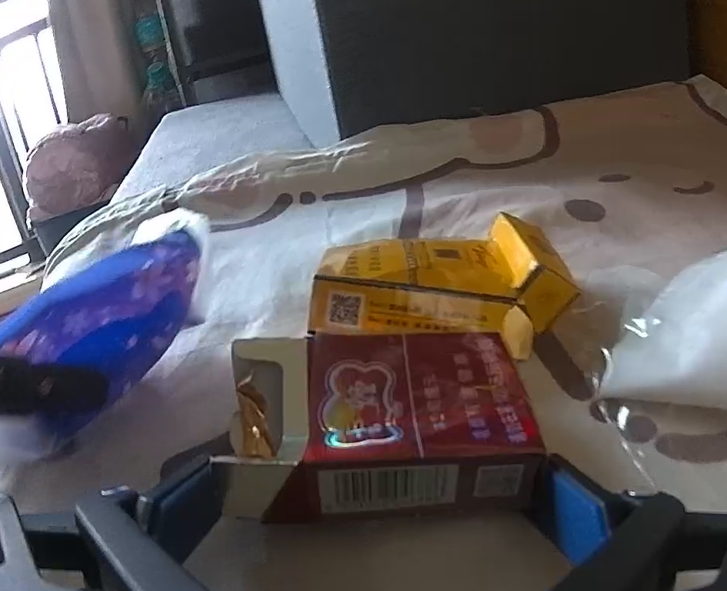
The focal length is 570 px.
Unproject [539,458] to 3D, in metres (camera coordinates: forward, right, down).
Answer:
(0.121, 0.040, 0.037)

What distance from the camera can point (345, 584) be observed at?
0.449 ft

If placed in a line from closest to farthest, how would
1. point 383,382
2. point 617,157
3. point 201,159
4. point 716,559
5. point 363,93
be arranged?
point 716,559
point 383,382
point 617,157
point 363,93
point 201,159

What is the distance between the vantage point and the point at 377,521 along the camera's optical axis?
15.4 cm

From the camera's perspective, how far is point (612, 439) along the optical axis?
163mm

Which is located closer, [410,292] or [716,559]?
[716,559]

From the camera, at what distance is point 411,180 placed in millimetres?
394

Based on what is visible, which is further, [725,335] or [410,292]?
[410,292]

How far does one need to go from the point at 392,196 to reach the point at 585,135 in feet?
0.548

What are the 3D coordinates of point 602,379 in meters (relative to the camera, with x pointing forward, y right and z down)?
(0.184, 0.082, 0.029)

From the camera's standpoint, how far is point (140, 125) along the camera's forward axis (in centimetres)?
149.6

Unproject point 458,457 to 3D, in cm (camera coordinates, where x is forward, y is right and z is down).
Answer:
(12.1, 2.1, 3.5)

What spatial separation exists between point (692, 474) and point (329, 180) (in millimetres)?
312

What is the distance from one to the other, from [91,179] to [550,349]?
1.247 metres

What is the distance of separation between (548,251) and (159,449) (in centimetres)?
16.6

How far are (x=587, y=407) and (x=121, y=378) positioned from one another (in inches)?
6.58

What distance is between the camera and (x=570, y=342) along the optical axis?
0.207 m

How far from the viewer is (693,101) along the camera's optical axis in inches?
17.31

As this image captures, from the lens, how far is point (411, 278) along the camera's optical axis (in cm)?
20.9

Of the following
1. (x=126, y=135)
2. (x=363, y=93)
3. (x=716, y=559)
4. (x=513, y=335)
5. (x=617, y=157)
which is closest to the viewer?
(x=716, y=559)

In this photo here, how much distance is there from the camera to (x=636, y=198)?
30.7 cm

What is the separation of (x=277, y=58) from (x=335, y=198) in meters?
0.528

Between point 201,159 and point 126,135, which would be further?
point 126,135
